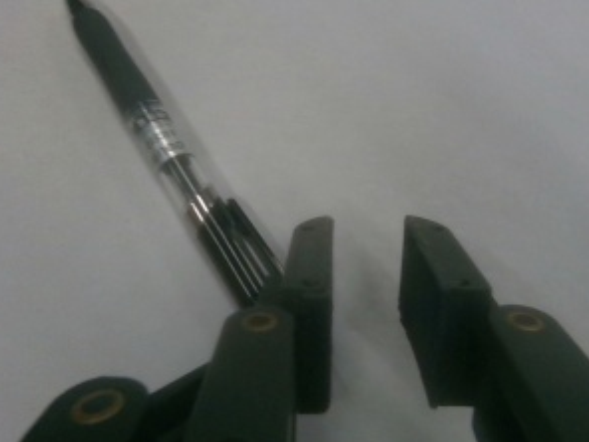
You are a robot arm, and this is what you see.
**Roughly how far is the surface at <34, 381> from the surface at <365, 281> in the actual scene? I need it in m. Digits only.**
0.091

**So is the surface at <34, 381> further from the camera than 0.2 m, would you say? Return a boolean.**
False

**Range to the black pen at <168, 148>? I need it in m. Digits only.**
0.124

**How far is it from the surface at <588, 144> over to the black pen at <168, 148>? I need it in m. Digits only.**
0.130

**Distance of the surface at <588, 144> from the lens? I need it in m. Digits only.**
0.132

